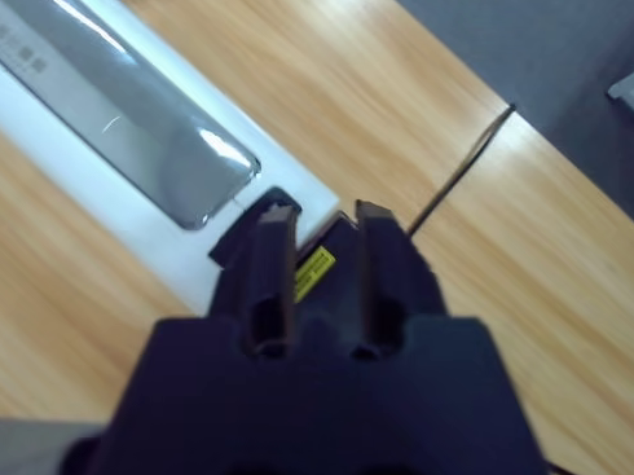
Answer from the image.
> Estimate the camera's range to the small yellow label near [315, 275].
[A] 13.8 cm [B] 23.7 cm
B
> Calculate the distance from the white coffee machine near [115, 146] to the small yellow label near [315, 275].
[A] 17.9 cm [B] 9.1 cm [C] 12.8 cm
C
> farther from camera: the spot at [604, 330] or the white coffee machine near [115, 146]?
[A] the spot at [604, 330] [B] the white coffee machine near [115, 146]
A
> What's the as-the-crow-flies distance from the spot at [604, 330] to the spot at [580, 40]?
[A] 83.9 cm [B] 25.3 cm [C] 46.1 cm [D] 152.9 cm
D
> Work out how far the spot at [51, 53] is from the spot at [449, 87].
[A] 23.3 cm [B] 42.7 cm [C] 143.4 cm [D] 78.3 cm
B
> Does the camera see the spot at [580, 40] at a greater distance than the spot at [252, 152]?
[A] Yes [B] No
A
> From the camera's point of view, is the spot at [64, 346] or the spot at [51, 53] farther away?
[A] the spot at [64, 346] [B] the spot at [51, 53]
A
